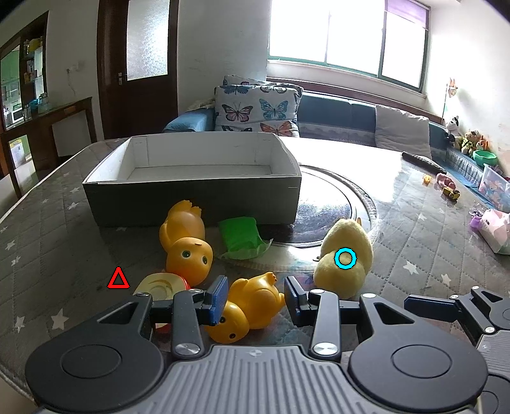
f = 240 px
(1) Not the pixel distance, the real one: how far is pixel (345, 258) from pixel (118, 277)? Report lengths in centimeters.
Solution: Looks like 22.8 cm.
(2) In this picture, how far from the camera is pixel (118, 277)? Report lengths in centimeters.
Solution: Depth: 22.0 cm.
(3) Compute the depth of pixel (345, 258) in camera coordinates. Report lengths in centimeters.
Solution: 19.2 cm, roughly.
